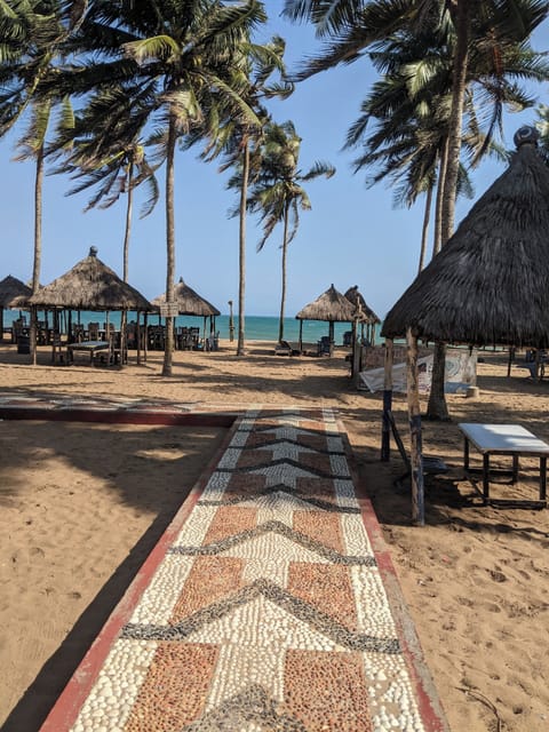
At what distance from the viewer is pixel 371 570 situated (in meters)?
3.27

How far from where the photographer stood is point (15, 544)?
153 inches

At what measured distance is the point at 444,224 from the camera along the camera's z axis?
8.59 m

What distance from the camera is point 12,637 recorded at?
277 cm

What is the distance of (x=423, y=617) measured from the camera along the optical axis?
9.83 ft

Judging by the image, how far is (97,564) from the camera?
3.61 meters

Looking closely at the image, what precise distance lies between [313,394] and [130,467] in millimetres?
6442

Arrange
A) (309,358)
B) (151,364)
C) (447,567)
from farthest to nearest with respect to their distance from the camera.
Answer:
(309,358) > (151,364) > (447,567)

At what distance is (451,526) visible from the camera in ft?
14.4

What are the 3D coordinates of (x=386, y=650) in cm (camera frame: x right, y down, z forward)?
(55, 141, 245)

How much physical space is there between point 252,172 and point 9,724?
25273 millimetres

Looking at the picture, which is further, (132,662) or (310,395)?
(310,395)

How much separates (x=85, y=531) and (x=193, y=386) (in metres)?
8.11

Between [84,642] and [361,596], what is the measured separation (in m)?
1.61

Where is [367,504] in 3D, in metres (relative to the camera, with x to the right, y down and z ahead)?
(0.85, 1.26, 4.48)

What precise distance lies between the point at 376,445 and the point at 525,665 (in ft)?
14.9

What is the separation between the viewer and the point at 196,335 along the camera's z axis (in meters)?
23.3

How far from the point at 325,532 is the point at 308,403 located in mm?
6655

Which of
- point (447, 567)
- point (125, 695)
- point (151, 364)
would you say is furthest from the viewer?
point (151, 364)

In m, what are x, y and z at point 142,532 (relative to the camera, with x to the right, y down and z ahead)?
(-1.11, 1.40, 4.12)

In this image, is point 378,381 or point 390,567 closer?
point 390,567

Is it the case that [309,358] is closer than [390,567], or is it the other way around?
[390,567]

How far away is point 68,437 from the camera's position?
7047 mm
